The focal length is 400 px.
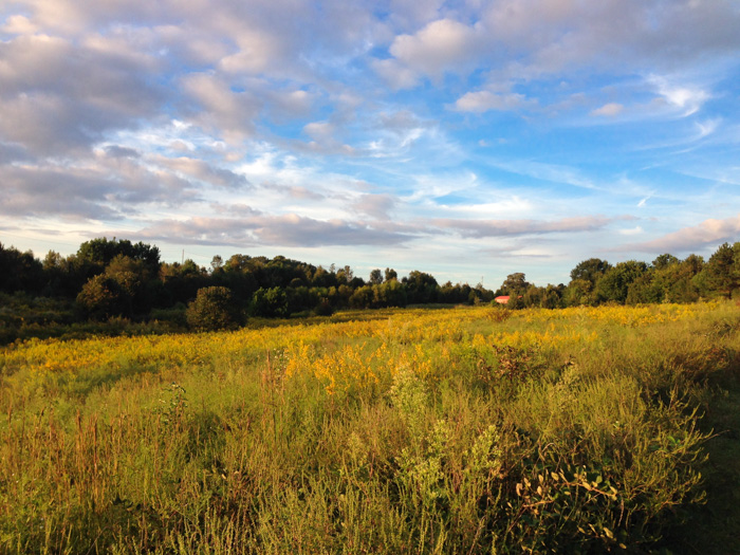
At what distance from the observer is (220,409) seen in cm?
445

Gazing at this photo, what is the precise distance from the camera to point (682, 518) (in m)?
3.06

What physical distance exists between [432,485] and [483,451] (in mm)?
433

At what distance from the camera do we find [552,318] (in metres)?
16.9

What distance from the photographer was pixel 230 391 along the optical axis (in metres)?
5.05

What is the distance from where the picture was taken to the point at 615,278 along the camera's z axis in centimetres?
4688

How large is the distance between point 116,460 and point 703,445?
5734 mm

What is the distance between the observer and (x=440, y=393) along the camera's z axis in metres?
5.14

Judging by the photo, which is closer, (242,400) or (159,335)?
(242,400)

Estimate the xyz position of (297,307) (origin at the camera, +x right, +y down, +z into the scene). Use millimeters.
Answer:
(-7066, 2888, 38688)

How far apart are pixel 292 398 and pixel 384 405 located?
117 cm

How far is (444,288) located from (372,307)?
26.1 m

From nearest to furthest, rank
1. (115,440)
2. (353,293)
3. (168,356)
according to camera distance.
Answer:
(115,440)
(168,356)
(353,293)

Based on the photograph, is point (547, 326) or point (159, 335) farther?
point (159, 335)

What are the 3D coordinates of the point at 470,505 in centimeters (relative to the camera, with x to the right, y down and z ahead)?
(64, 144, 250)

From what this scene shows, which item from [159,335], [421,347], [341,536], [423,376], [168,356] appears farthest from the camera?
[159,335]

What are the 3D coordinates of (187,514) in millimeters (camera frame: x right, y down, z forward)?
(-1175, 1526, 2555)

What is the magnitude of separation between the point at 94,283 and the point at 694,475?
26.3m

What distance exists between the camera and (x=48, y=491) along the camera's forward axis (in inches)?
111

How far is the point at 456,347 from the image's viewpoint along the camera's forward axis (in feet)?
24.0

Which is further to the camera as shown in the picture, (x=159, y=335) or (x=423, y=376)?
(x=159, y=335)

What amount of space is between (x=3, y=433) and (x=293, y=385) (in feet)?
9.54

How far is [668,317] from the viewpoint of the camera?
43.8ft
